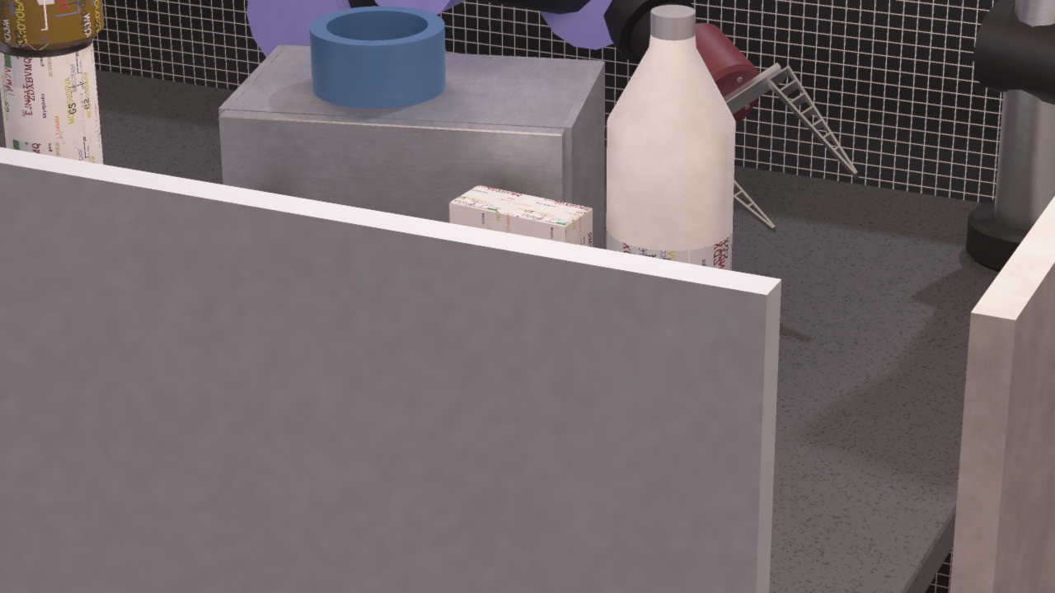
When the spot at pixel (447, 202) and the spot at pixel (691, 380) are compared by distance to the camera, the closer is the spot at pixel (691, 380).
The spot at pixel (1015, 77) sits 1.89 meters from the camera.
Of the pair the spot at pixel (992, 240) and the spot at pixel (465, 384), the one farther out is the spot at pixel (992, 240).
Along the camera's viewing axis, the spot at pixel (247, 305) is 1.20 meters out.
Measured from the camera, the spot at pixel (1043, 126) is 1.90 meters away.
